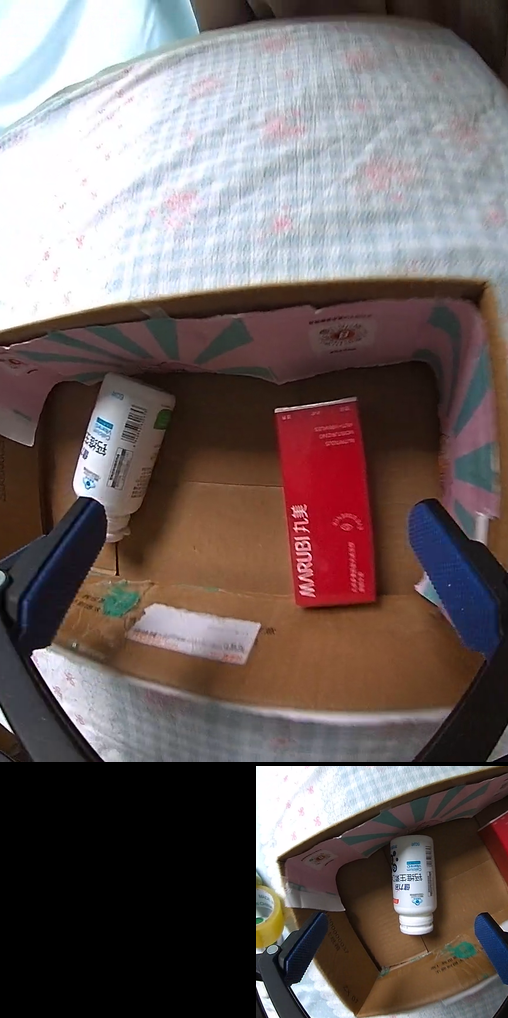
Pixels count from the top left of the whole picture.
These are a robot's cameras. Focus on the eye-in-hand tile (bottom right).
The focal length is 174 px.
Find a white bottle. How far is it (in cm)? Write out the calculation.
Location: (413, 884)
Opposite edges: (411, 835), (416, 935)
Size in the image = √((416 − 411)² + (935 − 835)²) = 100 px
True size ≈ 10.5 cm
Depth = focal length × true size / size in the image = 174 × 10.5 / 100 = 18.3 cm
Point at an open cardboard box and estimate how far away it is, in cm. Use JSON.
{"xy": [342, 971], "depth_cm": 14.4}
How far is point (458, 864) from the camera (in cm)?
21.0
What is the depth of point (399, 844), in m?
0.17
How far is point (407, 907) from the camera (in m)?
0.17
